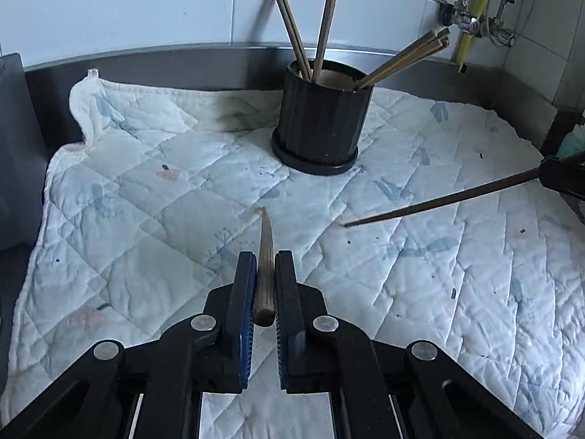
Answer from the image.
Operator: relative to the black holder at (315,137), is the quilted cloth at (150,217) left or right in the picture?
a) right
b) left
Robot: b
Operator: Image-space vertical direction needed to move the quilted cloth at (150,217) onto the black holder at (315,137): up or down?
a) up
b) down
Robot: a
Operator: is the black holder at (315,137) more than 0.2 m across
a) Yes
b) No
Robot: b
